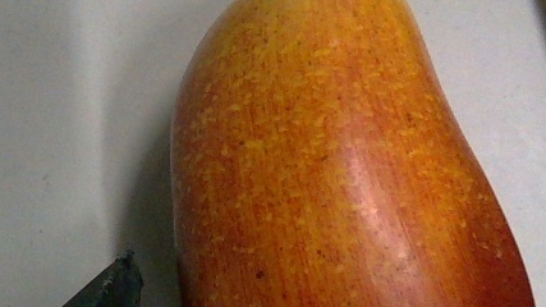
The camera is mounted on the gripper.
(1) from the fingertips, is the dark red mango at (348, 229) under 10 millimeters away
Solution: no
